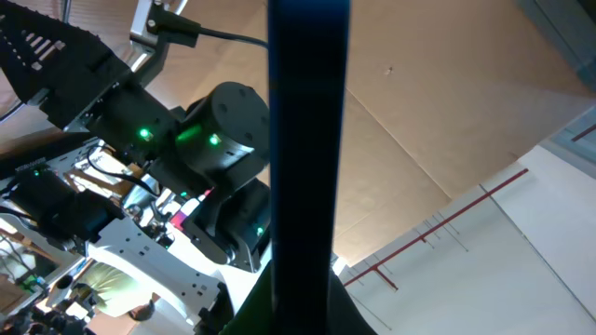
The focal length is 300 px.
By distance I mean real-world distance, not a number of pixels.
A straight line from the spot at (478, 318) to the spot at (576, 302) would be 0.854 m long.
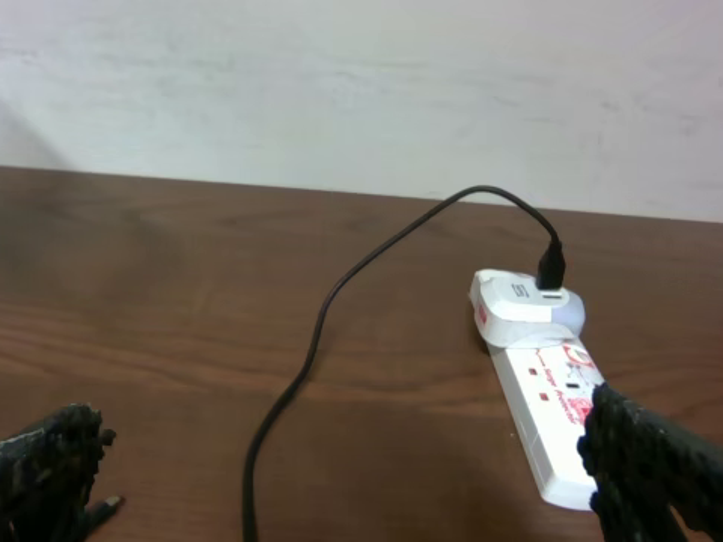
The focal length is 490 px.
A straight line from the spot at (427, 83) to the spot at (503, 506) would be 0.437 m long.
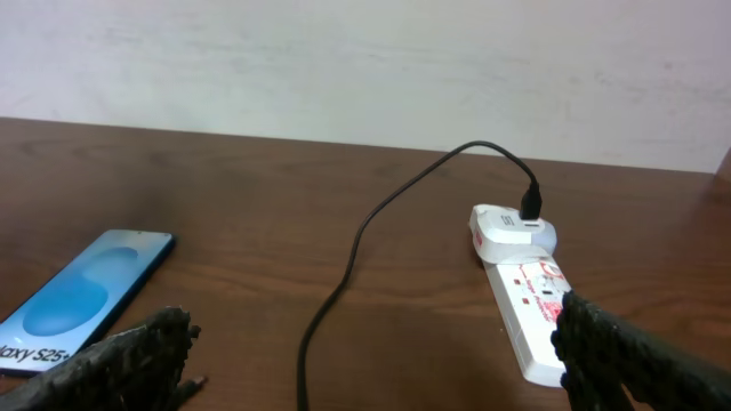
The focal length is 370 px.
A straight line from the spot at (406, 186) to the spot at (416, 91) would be 0.177 m long.
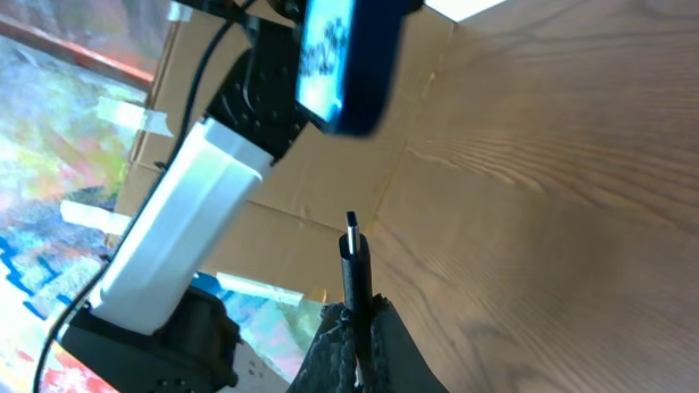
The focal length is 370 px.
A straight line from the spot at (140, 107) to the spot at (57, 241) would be 0.378 m long.
